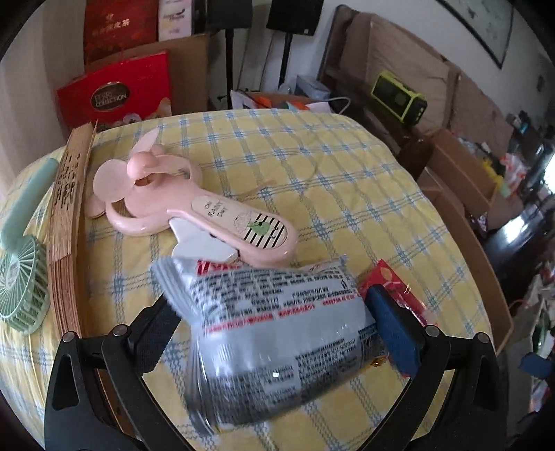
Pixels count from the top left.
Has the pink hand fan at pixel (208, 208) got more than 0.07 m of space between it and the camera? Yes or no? Yes.
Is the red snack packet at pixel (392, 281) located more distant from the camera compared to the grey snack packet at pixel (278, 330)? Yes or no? Yes.
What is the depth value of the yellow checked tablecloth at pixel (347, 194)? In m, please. 0.179 m.
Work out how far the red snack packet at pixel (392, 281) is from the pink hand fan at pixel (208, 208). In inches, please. 5.1 in.
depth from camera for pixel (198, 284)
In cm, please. 7.9 cm.
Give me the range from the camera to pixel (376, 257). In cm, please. 14.4 cm.
